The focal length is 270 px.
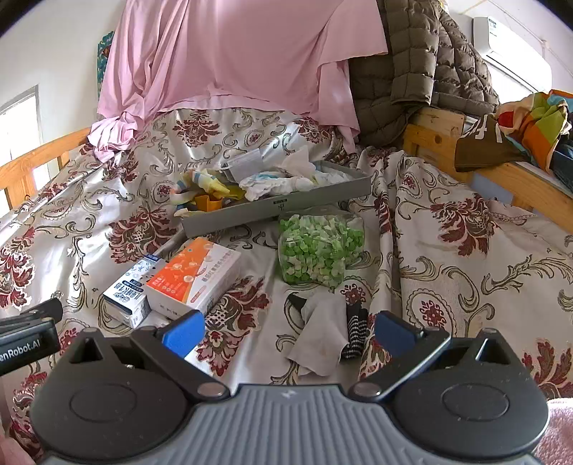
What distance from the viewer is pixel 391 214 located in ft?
1.621

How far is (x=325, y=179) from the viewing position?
0.498 metres

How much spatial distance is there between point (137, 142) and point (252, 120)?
389 mm

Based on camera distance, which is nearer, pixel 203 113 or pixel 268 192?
pixel 268 192

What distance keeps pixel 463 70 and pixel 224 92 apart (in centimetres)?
89.1

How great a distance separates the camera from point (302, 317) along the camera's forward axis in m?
0.324

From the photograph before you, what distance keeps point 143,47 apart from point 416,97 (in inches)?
45.53

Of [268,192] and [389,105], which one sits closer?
[268,192]

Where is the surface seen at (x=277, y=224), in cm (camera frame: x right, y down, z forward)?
(-2.4, -4.5, 50.0)

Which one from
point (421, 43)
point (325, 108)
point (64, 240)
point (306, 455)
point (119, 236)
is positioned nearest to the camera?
point (306, 455)

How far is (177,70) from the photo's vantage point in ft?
2.867

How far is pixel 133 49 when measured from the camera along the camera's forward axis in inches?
31.26

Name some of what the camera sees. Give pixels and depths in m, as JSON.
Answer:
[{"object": "orange box", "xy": [195, 279], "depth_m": 0.319}, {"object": "floral bedspread", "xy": [448, 258], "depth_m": 0.344}, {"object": "black-and-white striped sock", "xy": [356, 331], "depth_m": 0.276}, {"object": "grey tray", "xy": [272, 211], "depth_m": 0.450}, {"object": "crumpled grey cloth", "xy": [321, 336], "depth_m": 0.269}, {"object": "blue-and-white carton", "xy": [131, 292], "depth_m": 0.293}]

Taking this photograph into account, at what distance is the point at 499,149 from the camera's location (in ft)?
1.288

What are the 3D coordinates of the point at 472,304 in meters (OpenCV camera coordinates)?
(0.242, 0.075, 0.287)

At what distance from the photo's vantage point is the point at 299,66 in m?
0.952

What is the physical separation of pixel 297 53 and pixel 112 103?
0.867 m

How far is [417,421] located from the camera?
0.042 metres
